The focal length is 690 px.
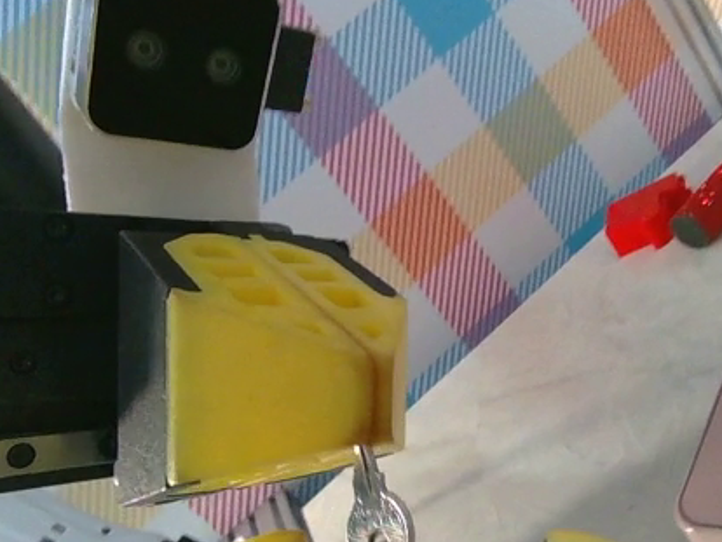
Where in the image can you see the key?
(382, 535)

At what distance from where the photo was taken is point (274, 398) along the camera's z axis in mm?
112

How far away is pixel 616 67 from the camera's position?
813 millimetres

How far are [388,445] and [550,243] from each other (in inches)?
29.07

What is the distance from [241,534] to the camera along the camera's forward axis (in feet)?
2.412

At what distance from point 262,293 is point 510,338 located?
0.585 metres

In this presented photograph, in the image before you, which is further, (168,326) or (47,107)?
(47,107)

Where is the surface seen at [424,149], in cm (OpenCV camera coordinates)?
(7.1, -13.4, 76.2)

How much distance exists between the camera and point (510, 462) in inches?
20.72

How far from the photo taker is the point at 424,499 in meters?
0.564

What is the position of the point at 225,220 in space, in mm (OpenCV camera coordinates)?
(-34, -13, 179)

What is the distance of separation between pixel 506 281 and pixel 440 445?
0.260 metres

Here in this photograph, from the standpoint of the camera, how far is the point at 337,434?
0.361 feet

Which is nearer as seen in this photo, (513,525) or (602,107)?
(513,525)

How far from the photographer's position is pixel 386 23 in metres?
0.738

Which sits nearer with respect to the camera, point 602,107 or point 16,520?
point 16,520

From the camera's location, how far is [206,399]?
0.375 ft

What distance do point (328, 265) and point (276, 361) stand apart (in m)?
0.048
